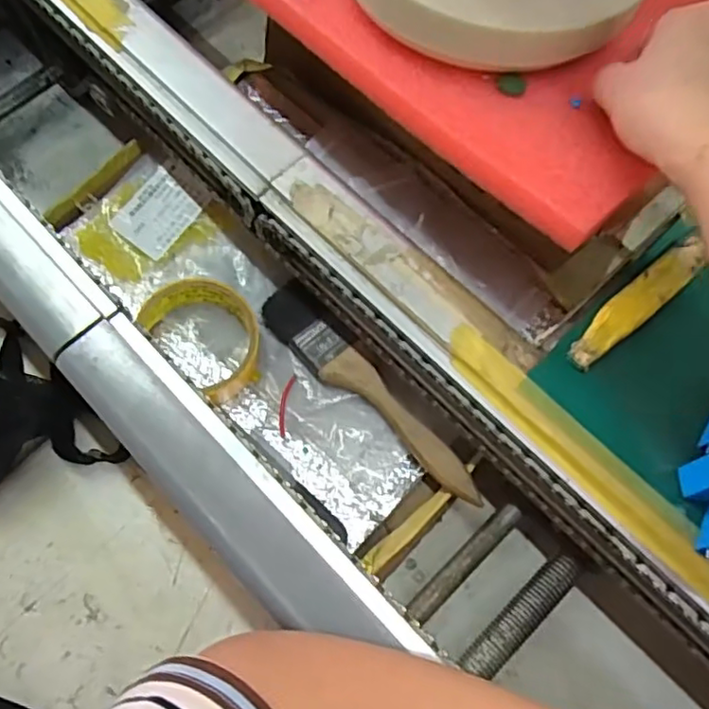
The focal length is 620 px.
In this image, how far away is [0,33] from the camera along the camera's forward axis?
530 millimetres

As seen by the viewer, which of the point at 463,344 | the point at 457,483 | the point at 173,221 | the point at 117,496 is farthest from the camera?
the point at 117,496

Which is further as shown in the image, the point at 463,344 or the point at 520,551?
the point at 520,551

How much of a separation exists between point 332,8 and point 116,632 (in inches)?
19.74

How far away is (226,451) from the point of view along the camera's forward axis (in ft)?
1.087

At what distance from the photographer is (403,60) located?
398 mm

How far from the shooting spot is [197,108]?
0.413 metres

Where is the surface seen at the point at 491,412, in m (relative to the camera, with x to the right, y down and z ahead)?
(0.074, 0.033, 0.366)

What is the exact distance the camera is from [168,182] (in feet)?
1.576

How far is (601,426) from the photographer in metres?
0.364

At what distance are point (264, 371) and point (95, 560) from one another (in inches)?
9.53

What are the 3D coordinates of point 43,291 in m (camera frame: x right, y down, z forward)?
(-0.187, -0.038, 0.352)

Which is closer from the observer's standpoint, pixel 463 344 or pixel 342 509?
pixel 463 344

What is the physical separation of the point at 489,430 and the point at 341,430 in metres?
0.108

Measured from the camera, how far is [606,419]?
0.365 metres

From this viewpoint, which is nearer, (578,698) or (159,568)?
(578,698)

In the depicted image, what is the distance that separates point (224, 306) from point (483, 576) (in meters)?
0.260

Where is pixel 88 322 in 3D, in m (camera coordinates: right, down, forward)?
(-0.158, -0.019, 0.350)

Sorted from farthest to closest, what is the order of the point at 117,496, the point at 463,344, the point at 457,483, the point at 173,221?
the point at 117,496, the point at 173,221, the point at 457,483, the point at 463,344

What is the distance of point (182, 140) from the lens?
16.29 inches

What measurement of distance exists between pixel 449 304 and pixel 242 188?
0.152 metres

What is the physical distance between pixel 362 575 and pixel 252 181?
0.808 feet

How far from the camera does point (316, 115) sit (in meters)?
0.523
